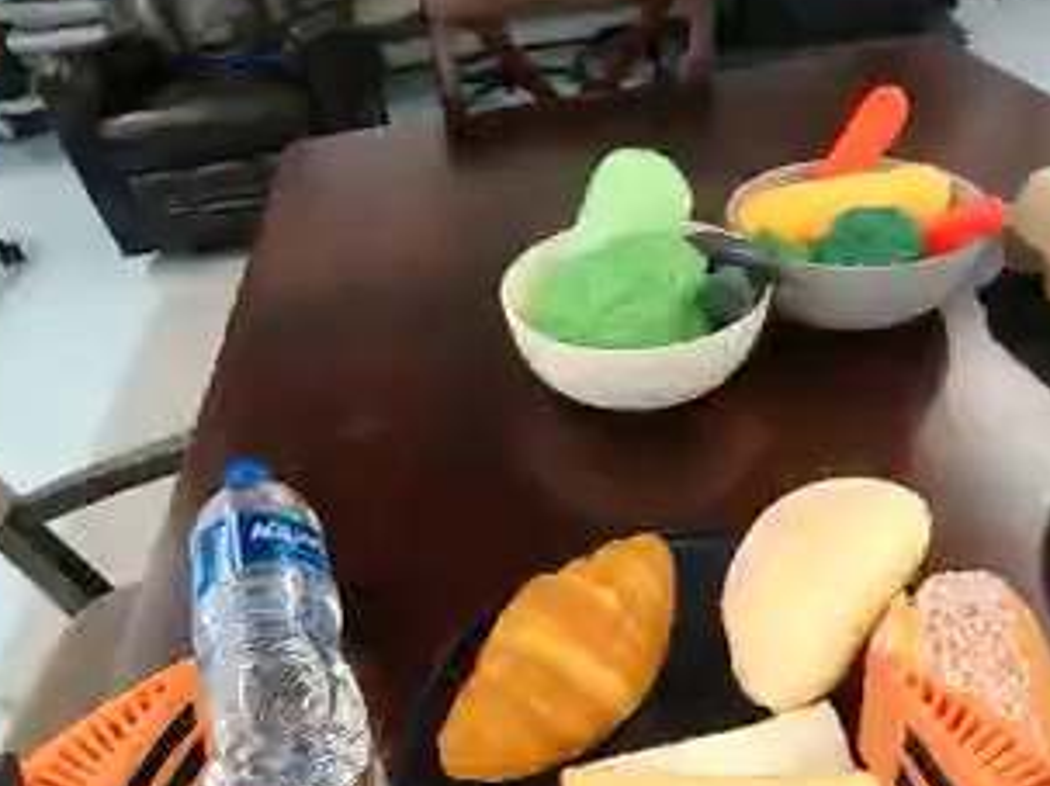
the golden croissant est. width (metres) = 0.064
length of the golden croissant (metres) = 0.128
depth at the golden croissant (metres) = 0.327
